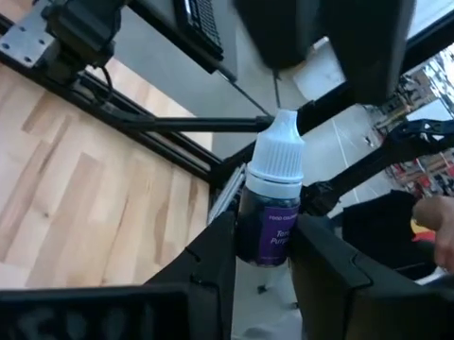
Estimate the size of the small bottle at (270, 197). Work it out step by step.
Actual size ~ 4.8 cm
Edges: (257, 265), (287, 111)
Size in the image = sqrt((287 - 257)**2 + (265 - 111)**2) = 157 px
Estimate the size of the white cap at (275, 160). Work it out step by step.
Actual size ~ 2.7 cm
Edges: (273, 196), (279, 110)
Size in the image = sqrt((279 - 273)**2 + (196 - 110)**2) = 86 px
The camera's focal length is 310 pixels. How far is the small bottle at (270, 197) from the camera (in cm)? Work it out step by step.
Distance = focal length * actual size / size in the image = 310 * 4.8 / 157 = 9.5 cm
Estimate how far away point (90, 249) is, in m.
0.435
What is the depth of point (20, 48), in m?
0.469
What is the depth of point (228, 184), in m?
0.663
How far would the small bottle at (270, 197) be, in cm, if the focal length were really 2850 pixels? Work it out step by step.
Distance = focal length * actual size / size in the image = 2850 * 4.8 / 157 = 87.1 cm
